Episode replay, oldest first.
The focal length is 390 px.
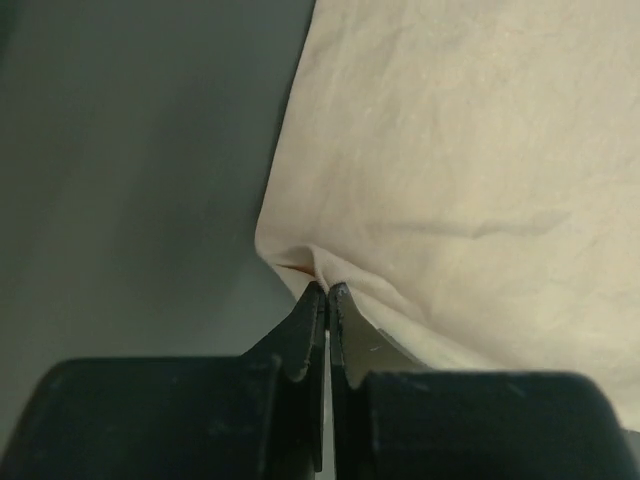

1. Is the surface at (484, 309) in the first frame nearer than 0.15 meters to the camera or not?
nope
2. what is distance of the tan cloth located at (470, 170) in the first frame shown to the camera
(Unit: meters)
I'd say 0.223 meters.
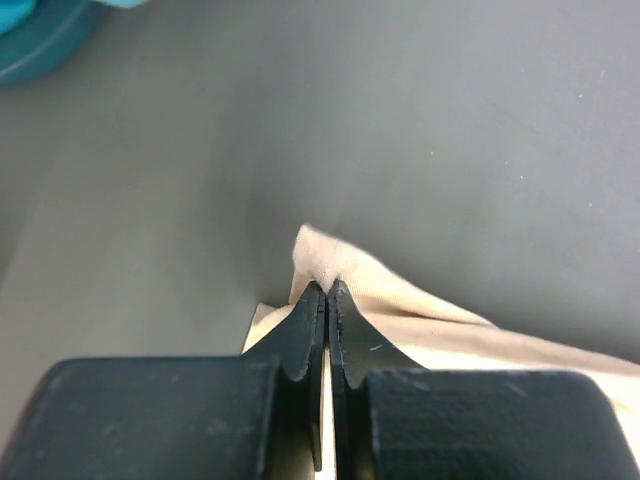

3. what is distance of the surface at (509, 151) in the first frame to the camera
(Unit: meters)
0.231 meters or so.
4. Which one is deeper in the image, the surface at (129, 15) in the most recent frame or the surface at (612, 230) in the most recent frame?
The surface at (612, 230) in the most recent frame lies farther out.
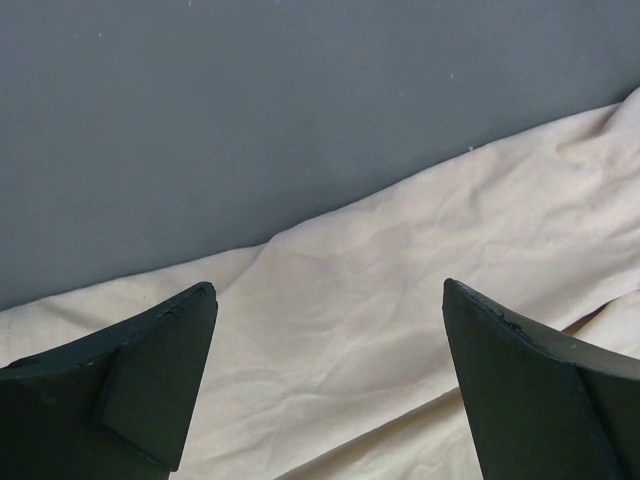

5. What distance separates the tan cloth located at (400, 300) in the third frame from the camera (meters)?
0.228 meters or so.
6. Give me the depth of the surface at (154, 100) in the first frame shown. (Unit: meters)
Close to 0.174 meters.
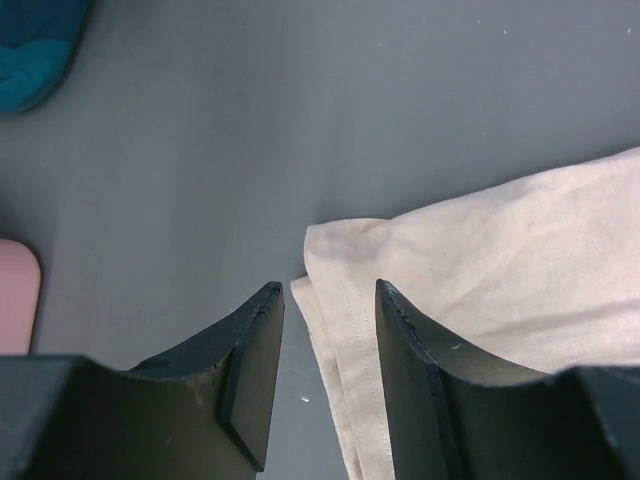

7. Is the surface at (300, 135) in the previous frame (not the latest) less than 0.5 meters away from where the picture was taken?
yep
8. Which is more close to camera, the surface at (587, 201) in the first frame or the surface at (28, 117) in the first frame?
The surface at (28, 117) in the first frame, I think.
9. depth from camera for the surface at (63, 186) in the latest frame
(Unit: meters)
It's roughly 0.252 meters from the lens.
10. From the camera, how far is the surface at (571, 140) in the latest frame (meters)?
I'd say 0.194 meters.
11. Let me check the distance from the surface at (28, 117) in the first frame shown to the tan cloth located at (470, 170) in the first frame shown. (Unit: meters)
The distance is about 0.215 meters.
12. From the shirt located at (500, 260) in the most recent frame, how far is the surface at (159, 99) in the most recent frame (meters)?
They're about 0.218 meters apart.
